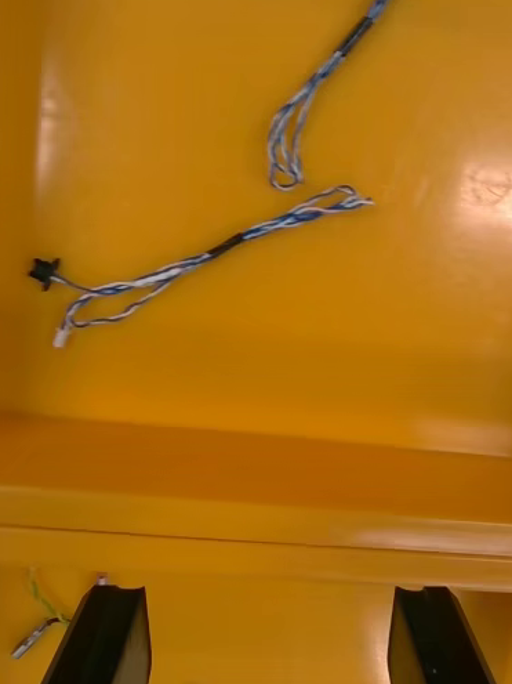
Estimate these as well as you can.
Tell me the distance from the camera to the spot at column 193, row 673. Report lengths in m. Maybe 0.285 m.
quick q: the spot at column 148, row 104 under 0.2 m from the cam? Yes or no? no
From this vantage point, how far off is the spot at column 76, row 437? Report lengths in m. About 0.241 m from the camera.
